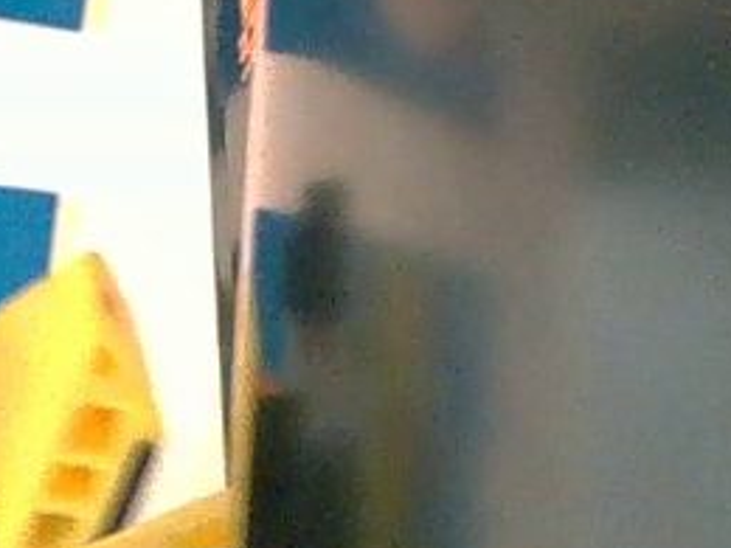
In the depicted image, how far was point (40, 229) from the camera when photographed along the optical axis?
0.72 metres

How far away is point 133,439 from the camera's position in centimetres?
22.2

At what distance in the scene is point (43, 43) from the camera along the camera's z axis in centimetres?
72.2

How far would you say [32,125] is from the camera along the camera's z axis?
0.72 m

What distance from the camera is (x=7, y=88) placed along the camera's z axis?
0.71m

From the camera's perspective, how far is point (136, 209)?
2.436 feet

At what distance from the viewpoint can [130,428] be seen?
0.724 ft

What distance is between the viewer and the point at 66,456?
215 mm

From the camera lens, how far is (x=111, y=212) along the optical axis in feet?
2.42
